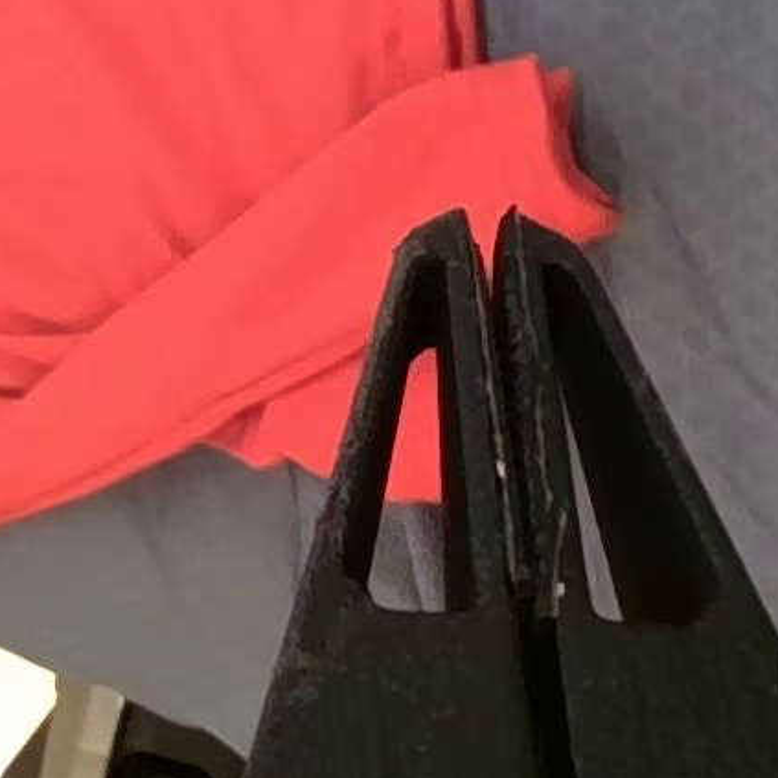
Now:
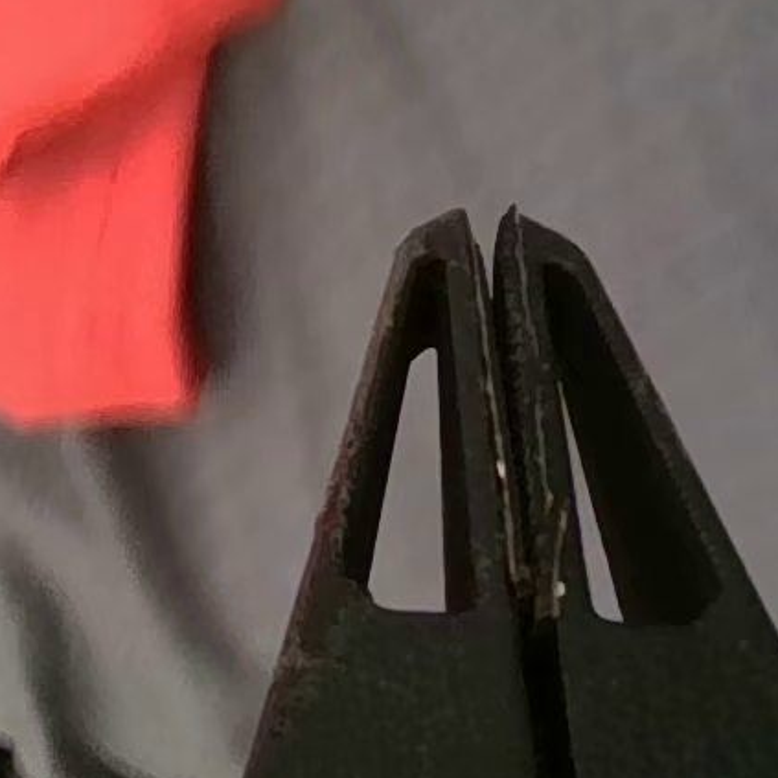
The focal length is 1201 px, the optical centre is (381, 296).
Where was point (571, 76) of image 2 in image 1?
out of view
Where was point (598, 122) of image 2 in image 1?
out of view
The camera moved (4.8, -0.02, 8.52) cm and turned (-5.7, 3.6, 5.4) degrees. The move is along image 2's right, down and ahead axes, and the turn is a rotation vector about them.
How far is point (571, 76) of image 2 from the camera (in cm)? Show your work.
In image 1: out of view, so can't triangulate
Depth by eye ≈ 17.4 cm
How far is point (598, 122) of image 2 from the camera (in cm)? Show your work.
In image 1: out of view, so can't triangulate
Depth by eye ≈ 17.2 cm
